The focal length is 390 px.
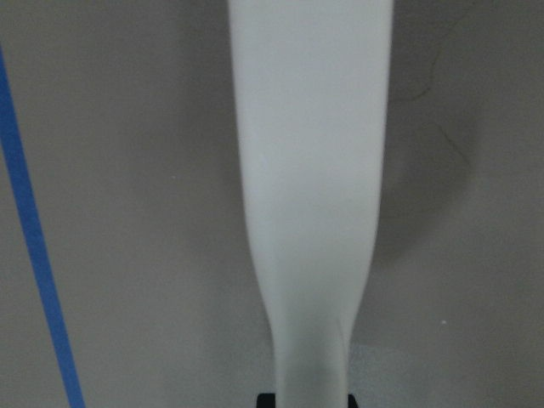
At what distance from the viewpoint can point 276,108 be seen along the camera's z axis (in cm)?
13.4

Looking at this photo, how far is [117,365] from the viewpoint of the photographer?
22.0cm

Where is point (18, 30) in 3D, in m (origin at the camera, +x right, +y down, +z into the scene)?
(-0.100, -0.068, 0.153)

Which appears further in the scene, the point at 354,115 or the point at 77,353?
the point at 77,353

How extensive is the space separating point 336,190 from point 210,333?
4.45 inches

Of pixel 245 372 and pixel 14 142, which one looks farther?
pixel 245 372

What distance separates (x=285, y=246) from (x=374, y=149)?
4.8cm

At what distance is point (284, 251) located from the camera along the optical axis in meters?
0.14

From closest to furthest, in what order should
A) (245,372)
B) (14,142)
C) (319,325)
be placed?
(319,325) → (14,142) → (245,372)

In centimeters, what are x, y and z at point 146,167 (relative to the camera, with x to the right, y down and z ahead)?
(-5.5, -1.6, 17.1)

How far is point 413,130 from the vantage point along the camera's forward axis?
15.3 centimetres

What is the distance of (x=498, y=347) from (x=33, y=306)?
239 millimetres

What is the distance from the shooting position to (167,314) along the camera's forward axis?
202mm

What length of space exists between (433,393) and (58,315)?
20.4 cm

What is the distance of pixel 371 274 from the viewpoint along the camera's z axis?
0.595 feet

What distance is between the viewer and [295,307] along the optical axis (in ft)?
0.44

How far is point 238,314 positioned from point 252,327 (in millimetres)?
10

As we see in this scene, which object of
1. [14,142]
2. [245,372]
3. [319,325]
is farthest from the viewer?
[245,372]

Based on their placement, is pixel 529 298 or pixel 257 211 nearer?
pixel 257 211

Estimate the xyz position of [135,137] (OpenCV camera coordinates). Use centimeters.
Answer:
(-5.8, -2.8, 16.6)

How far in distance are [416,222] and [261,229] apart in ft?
0.23

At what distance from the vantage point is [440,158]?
15.6 centimetres

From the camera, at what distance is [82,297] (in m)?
0.20
